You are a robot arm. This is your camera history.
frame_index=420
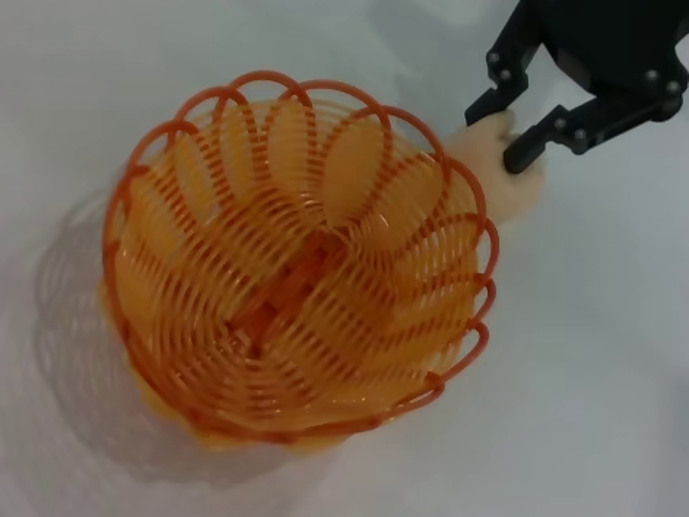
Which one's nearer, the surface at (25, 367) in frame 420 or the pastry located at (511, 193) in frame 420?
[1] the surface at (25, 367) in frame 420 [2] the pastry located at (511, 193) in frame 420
1
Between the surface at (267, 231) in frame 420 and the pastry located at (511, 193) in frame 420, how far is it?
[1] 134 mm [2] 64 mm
1
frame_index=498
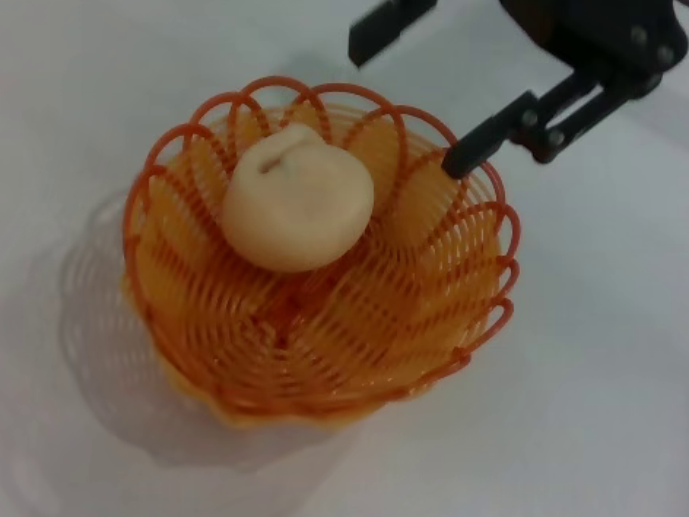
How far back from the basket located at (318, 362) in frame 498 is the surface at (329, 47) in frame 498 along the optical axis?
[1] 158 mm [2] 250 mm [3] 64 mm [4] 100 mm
1
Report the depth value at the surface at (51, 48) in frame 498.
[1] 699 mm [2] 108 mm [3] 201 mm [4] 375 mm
4
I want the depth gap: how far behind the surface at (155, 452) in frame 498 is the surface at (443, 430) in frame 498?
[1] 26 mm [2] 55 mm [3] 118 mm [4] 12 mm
2
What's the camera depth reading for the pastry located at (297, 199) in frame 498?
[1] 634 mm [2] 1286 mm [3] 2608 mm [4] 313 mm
4
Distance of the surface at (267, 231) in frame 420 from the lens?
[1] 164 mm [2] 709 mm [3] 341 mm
3
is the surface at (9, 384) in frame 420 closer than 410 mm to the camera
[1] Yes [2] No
1
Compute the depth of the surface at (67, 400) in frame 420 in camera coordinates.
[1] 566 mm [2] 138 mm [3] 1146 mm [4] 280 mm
4
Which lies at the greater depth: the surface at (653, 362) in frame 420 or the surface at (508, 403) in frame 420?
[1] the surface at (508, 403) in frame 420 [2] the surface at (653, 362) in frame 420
2
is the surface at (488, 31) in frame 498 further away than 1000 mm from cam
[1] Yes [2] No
2
